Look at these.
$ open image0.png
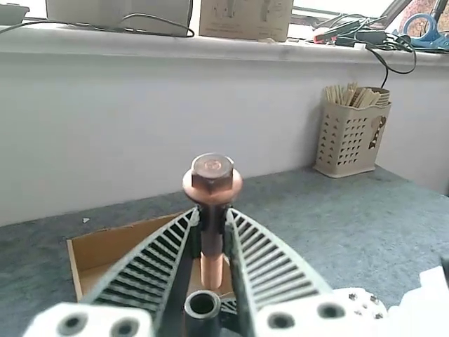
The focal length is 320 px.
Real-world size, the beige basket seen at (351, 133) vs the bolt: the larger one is the beige basket.
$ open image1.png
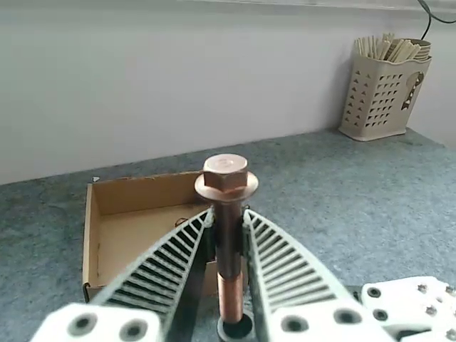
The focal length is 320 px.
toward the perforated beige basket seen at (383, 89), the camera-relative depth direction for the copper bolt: farther
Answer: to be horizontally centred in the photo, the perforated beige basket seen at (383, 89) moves left.
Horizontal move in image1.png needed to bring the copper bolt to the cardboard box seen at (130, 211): left.
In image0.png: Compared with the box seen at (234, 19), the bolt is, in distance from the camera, closer.
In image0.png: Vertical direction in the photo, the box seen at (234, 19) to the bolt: down.
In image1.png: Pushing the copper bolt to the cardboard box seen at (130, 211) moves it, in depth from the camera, farther
